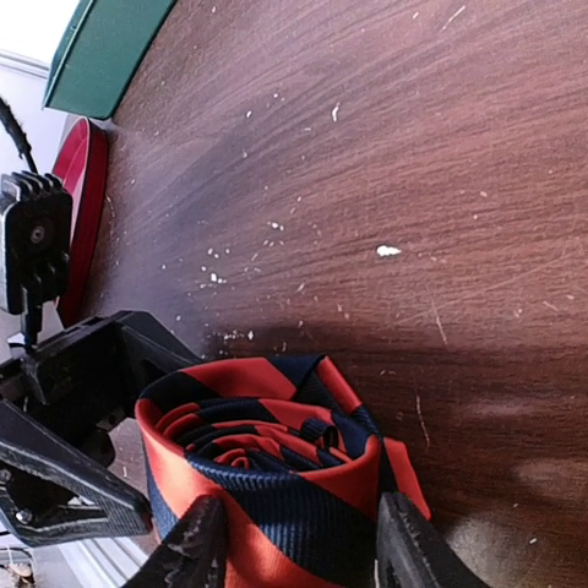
From the camera's perspective on the wrist, up or down to point at the green divided tray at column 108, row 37?
Up
would 22in of forward travel leave the gripper short of the green divided tray
Reply YES or NO.
NO
side-to-side offset of the green divided tray from fingertips
Left 7.6in
